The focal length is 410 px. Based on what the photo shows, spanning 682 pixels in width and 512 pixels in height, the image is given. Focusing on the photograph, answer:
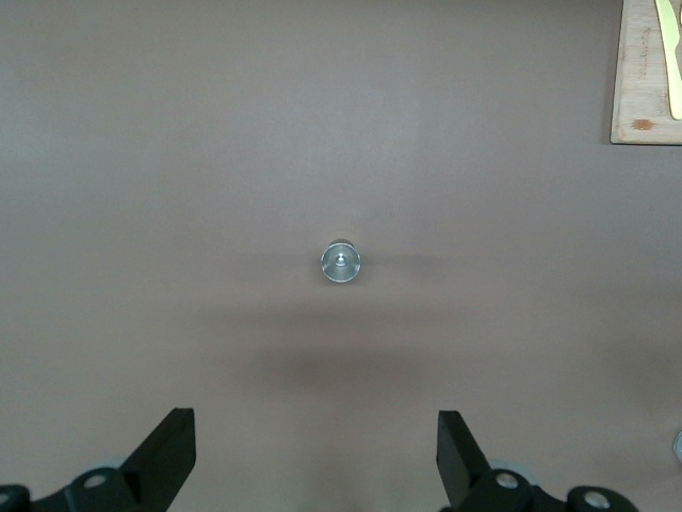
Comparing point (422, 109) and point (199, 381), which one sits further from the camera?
point (199, 381)

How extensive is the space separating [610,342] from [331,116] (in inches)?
21.52

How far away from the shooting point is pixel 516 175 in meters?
0.599

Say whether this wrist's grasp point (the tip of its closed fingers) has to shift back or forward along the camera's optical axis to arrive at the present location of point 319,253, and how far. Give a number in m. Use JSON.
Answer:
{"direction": "forward", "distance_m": 0.451}

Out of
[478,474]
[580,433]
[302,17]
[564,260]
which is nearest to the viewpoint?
[478,474]

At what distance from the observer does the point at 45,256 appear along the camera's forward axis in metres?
0.613

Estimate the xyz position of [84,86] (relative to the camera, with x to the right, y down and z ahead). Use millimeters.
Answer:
(-368, -245, 578)

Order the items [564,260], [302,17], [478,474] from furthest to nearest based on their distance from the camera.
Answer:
[564,260] > [302,17] > [478,474]

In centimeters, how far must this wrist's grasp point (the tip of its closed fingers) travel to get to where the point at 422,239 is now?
47.5

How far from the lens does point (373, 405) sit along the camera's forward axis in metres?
0.651

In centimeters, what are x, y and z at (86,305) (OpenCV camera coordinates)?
(-39.3, 6.9, 62.5)

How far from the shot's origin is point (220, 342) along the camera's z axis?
2.081ft

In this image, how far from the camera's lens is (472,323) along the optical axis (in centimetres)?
63.2

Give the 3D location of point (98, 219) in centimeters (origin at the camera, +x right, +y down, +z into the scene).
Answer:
(-36.4, -6.1, 60.6)

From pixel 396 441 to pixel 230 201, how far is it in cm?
45.6

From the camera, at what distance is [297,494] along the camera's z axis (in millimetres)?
673

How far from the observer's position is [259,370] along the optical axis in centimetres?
64.1

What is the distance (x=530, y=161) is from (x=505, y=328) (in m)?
0.251

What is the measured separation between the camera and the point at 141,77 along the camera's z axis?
577 mm

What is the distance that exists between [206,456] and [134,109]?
0.541m

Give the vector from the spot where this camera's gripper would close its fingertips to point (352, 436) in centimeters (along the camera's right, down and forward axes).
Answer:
(2.2, 22.0, 49.4)

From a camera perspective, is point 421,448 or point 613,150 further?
point 421,448

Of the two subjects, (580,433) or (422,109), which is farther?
(580,433)

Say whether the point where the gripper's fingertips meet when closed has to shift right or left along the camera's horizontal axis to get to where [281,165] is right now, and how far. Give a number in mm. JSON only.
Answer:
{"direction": "left", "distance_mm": 80}

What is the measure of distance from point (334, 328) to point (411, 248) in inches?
6.65

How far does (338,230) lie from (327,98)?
0.616 feet

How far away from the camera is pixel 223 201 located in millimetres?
603
